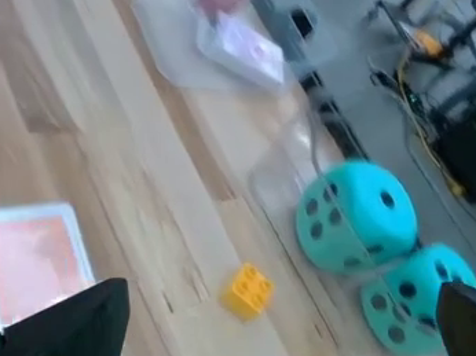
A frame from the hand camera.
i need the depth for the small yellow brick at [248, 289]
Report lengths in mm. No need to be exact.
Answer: 348
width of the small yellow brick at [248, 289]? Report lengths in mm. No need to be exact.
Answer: 35
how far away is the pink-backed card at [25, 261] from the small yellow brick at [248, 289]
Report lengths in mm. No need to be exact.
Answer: 159
